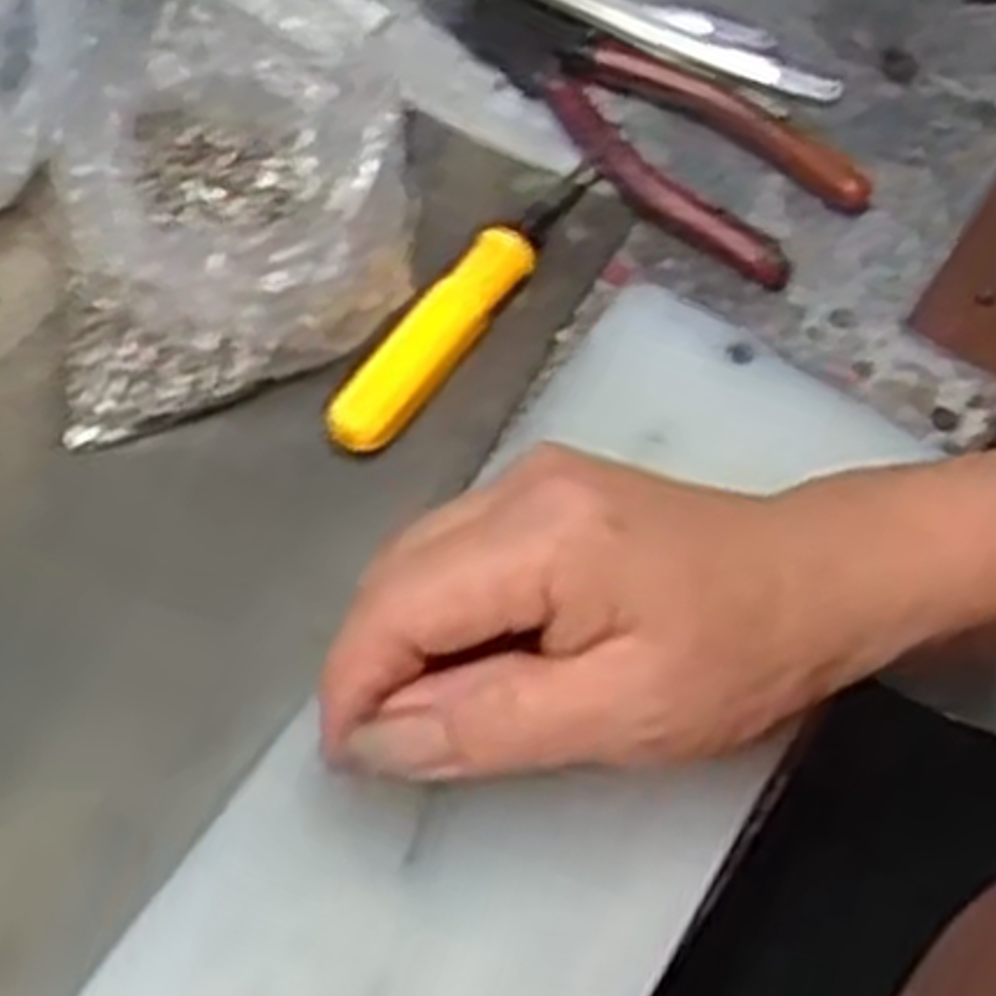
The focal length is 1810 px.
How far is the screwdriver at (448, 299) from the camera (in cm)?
47.1
